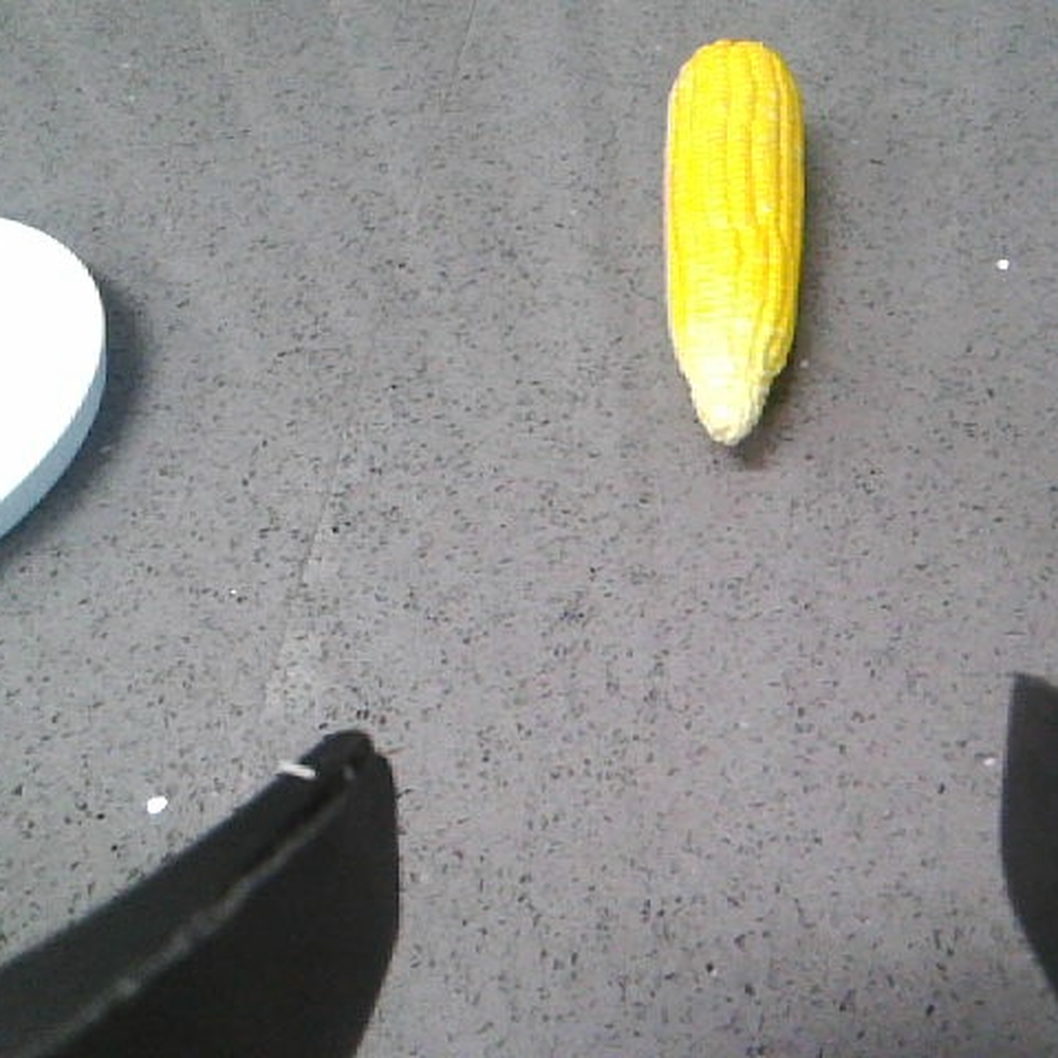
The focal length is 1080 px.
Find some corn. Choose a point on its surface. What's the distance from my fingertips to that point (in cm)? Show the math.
Where the fingertips would meet: pixel (712, 801), depth ≈ 11.7 cm
Corn: pixel (732, 197), depth ≈ 36.1 cm
Forward = object depth − fingertip depth = 36.1 − 11.7 = 24.4 cm
Right of the fingertips ≈ 1.3 cm
Down from the fingertips ≈ -13.4 cm
Total distance = √(forward² + right² + down²) = √(24.4² + 1.3² + (-13.4)²) = 27.9 cm
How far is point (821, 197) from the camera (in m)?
0.429
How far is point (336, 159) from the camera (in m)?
0.454
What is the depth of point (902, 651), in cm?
30.7
